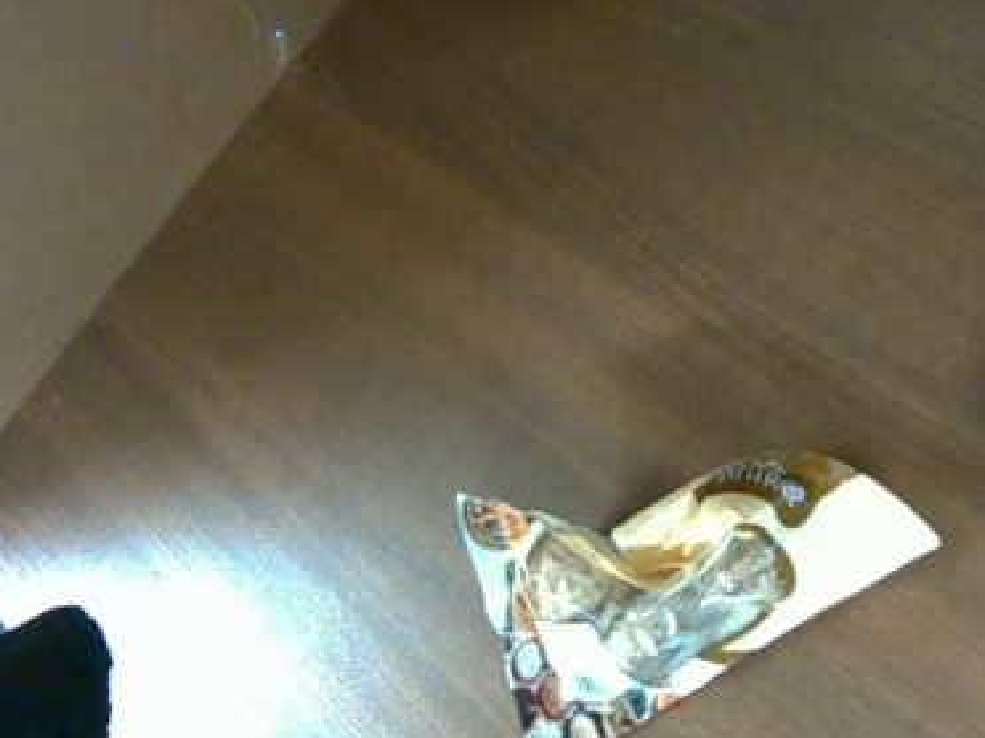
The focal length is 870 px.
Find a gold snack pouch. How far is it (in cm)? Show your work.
Pixel: (630, 611)
Opposite edges: (502, 636), (914, 512)
Size in pixels = sqrt((914 - 502)^2 + (636 - 512)^2) = 430 px
Physical size ≈ 19.7 cm
Depth = focal length * physical size / size in pixels = 870 * 19.7 / 430 = 39.9 cm
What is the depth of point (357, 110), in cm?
56.5
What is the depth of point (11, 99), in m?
0.453
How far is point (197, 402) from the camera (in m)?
0.527
